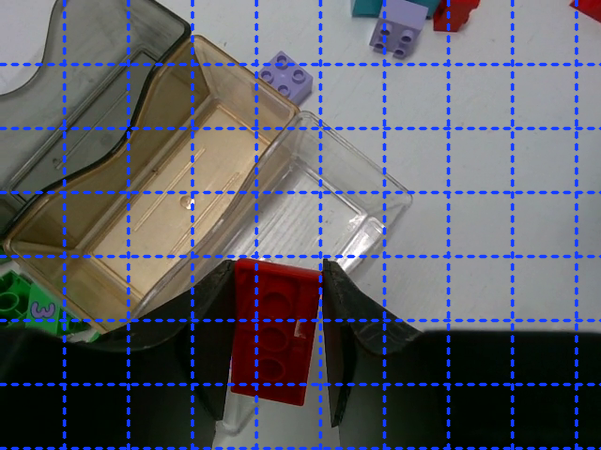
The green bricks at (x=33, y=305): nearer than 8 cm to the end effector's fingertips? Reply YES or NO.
NO.
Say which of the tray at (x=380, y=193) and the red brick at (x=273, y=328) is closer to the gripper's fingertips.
red brick
